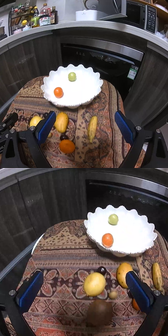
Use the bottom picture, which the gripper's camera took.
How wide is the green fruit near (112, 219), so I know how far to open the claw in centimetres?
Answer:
4.6
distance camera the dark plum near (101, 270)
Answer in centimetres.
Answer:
27.4
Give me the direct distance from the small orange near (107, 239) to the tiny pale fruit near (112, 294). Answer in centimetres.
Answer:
18.0
